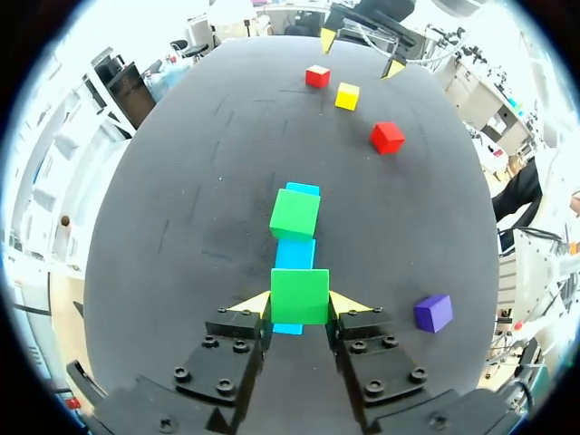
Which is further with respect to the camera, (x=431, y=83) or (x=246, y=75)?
(x=431, y=83)

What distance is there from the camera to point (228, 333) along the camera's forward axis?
66 millimetres

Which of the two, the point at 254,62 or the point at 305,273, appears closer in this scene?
the point at 305,273

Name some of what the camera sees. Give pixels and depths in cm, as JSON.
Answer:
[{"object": "small green cube", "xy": [299, 294], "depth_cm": 9.6}]

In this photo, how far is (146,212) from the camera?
0.191 m

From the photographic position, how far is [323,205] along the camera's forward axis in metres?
0.199

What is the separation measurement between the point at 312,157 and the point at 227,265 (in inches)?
6.04

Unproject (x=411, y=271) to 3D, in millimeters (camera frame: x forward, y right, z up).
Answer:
(178, 123, -54)

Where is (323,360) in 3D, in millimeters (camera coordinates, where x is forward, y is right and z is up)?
(149, 24, -135)

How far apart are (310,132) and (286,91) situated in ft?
0.364

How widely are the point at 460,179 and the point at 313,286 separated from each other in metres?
0.301

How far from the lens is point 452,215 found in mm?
201

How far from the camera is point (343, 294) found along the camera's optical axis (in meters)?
0.171

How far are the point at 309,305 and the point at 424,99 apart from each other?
0.459 m

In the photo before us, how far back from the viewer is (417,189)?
0.210 m

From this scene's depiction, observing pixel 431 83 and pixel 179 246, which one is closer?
pixel 179 246

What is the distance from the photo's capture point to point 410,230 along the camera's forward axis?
192 mm

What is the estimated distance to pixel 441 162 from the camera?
229 millimetres
